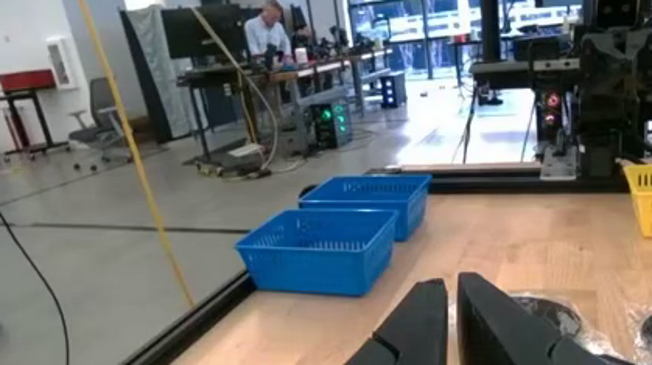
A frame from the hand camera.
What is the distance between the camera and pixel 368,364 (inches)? 2.6 inches or so.
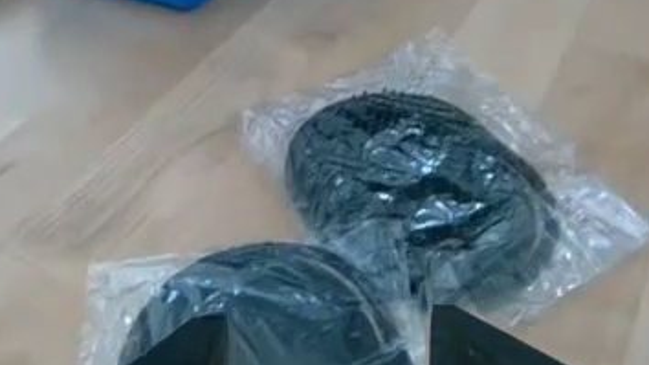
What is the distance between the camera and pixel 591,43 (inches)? 10.2 inches or so.
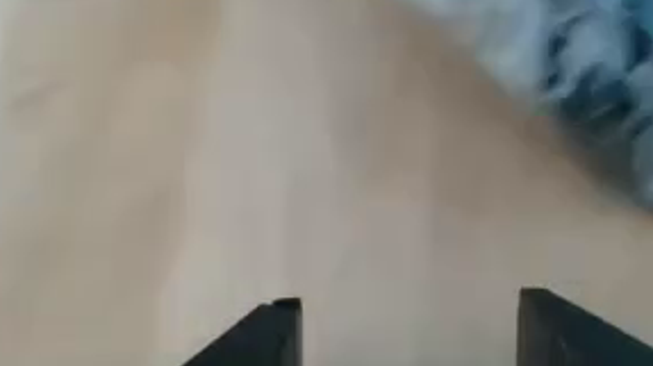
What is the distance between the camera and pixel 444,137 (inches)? 4.9 inches or so.
